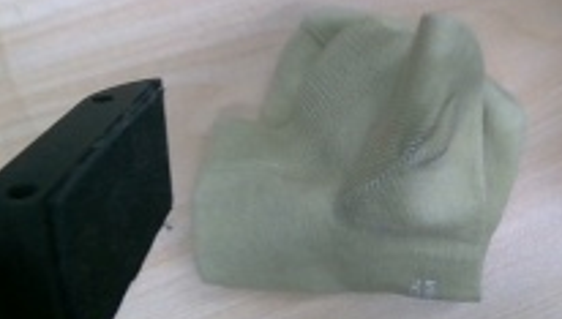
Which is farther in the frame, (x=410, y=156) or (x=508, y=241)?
(x=508, y=241)

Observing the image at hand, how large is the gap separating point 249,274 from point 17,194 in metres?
0.117

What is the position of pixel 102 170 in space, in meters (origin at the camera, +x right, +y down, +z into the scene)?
(-0.023, 0.001, 0.083)

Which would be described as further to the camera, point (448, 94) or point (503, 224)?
point (503, 224)

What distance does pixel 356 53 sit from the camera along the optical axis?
0.172m

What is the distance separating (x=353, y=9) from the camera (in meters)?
0.180

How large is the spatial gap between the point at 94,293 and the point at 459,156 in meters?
0.104

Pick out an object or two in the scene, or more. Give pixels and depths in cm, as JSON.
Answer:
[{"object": "crumpled sock", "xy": [364, 162], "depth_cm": 16.6}]

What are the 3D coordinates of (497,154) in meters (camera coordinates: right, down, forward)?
(0.068, -0.002, 0.179)

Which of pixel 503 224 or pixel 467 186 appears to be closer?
pixel 467 186

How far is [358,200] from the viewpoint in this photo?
165 millimetres

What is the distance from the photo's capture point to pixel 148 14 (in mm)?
179

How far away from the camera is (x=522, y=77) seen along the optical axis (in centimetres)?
18.2

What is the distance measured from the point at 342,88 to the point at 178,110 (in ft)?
0.163

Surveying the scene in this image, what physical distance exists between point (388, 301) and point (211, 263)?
0.057 meters

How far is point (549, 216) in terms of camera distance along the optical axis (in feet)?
0.611

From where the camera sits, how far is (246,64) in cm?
18.1

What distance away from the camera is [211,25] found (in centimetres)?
18.0
